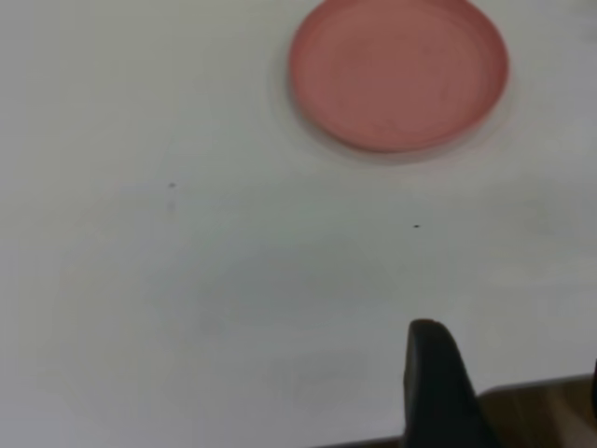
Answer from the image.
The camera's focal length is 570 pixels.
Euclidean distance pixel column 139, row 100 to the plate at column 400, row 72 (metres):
0.246
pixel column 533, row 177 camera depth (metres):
0.487
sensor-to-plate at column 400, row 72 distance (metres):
0.540
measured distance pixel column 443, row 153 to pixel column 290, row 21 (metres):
0.210
